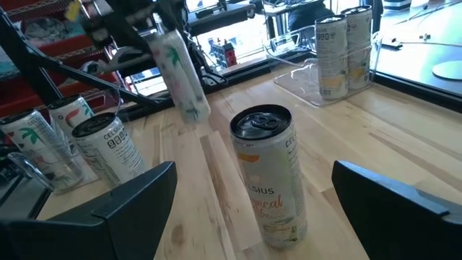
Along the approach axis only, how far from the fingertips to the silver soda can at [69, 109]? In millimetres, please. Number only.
280
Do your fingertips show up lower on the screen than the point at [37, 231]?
Nope.
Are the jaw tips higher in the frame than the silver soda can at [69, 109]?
Nope.
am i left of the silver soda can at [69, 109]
Nope.
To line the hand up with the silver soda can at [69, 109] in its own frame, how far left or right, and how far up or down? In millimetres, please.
left 289, down 49
